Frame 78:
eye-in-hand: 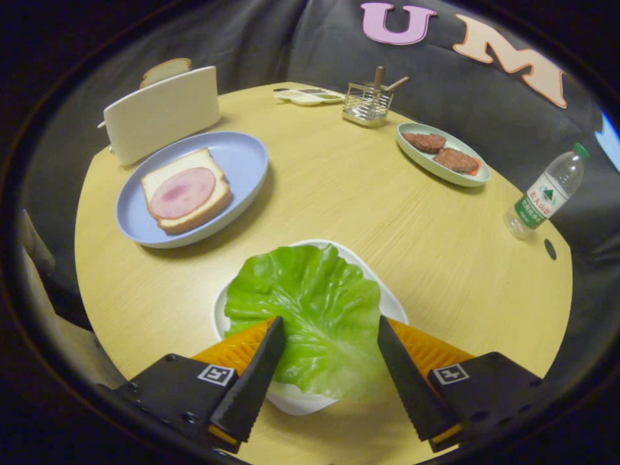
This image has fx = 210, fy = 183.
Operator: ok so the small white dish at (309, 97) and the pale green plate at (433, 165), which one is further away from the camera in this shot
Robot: small white dish
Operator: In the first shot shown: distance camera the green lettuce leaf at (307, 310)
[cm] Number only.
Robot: 14.4
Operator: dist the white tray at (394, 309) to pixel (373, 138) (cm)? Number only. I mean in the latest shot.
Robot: 34.3
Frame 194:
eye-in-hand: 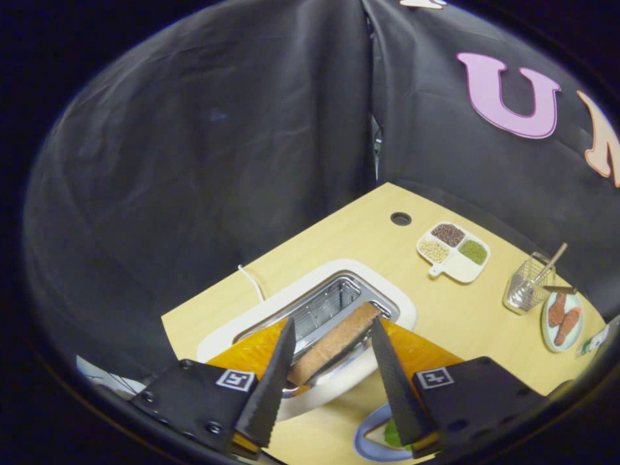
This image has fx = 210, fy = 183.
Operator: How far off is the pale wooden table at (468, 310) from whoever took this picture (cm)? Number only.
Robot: 28.2
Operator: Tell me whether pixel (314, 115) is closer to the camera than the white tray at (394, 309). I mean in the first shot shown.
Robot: Nope
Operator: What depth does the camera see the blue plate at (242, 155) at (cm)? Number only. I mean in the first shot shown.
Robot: 26.3
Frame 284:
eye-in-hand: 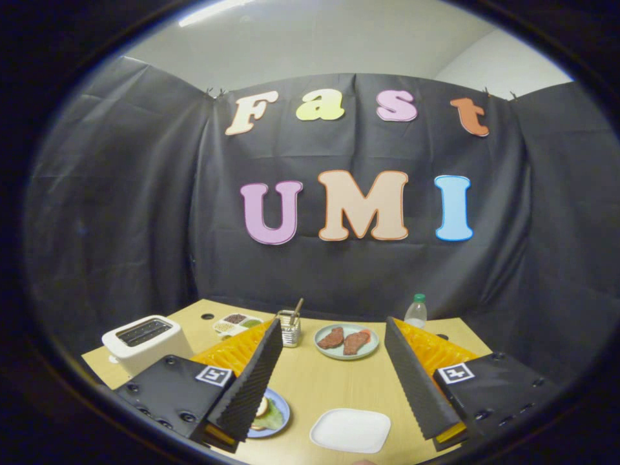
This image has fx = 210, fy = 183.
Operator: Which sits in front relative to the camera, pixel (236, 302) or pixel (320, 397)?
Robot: pixel (320, 397)
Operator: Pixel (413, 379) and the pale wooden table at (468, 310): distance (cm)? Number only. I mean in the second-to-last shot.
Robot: 34.6
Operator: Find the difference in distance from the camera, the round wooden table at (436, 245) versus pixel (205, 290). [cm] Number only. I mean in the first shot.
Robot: 4.2
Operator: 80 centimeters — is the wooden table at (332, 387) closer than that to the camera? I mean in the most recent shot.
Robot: Yep
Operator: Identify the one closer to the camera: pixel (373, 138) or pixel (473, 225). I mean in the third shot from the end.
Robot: pixel (473, 225)
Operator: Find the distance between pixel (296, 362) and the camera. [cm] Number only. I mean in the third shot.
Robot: 48.1
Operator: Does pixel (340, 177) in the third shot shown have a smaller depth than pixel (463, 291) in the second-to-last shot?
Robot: Nope
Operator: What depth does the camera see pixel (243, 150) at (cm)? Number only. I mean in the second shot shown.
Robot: 45.7
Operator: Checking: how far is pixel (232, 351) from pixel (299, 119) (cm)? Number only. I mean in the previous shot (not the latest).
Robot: 57.6
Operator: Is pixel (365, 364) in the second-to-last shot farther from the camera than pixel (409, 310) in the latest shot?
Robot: Nope
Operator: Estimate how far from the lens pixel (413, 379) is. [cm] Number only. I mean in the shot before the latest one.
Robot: 5.8
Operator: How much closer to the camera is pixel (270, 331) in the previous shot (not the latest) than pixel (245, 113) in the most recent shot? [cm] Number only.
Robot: 80.3
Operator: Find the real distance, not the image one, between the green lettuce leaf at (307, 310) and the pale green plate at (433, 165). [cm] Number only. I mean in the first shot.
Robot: 28.9
